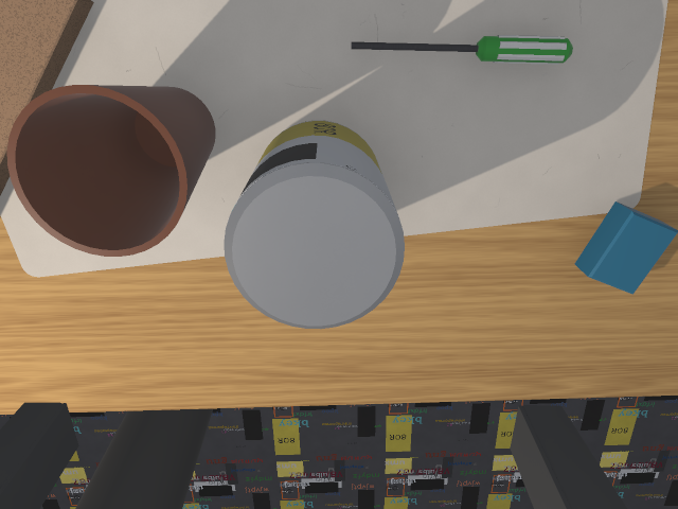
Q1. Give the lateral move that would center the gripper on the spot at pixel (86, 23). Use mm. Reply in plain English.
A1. To line the gripper up with the spot at pixel (86, 23), it needs to move 125 millimeters to the left.

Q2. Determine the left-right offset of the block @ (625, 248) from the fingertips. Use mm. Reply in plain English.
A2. The lateral offset of the block @ (625, 248) from the gripper fingertips is 182 millimeters to the right.

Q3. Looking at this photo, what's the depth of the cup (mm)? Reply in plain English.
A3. The distance between the camera and the cup comes out to 253 millimeters.

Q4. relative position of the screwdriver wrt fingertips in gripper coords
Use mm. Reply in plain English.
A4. The TCP reaches the screwdriver after a tool-frame translation of 91 millimeters to the right, 68 millimeters up and 198 millimeters forward.

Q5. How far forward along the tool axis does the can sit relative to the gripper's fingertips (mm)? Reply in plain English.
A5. Only counting the approach direction, the can is forward of the fingertip plane by 98 millimeters.

